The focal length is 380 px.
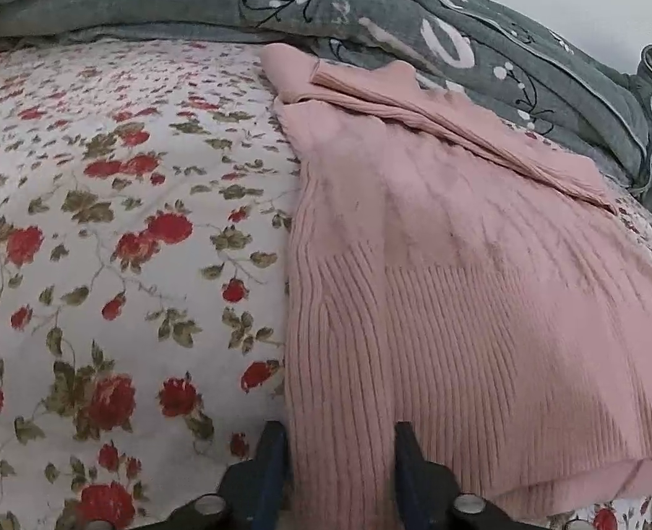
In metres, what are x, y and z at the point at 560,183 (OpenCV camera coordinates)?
(0.230, -0.092, 0.323)

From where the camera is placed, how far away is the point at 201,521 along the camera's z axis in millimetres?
62

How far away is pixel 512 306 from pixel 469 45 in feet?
1.62

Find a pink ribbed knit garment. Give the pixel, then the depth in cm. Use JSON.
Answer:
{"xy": [467, 290], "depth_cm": 15.7}

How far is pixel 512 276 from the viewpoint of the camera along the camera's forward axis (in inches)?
6.76

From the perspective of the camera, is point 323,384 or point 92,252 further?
point 92,252

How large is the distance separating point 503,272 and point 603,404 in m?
0.08

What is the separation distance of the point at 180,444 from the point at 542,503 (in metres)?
0.14

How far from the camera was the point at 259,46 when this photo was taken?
489 millimetres

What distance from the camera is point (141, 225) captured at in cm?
14.8

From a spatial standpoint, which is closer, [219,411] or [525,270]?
[219,411]

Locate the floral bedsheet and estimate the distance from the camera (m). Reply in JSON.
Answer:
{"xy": [52, 253], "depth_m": 0.128}

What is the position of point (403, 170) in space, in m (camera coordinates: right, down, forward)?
(0.046, -0.058, 0.224)

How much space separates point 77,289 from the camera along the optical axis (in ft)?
0.40

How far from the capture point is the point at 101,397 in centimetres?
10.5

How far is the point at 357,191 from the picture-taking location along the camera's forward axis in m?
0.18

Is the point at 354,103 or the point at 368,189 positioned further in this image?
the point at 354,103

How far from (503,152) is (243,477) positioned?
0.33m

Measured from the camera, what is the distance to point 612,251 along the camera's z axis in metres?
0.24
